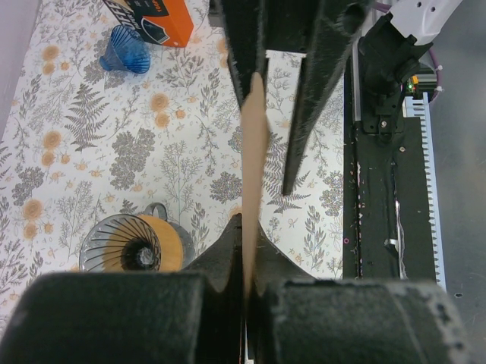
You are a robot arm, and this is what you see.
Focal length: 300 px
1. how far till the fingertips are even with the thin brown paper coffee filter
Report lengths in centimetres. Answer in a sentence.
I'd say 0.9 cm.
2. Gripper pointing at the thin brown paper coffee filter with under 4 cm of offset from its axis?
no
